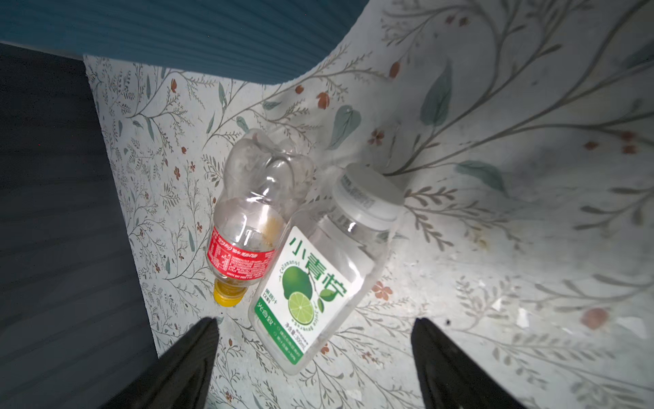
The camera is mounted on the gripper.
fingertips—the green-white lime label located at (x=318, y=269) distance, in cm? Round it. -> roughly 5 cm
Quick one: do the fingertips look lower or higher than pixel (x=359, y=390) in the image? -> higher
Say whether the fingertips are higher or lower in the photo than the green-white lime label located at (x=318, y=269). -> lower
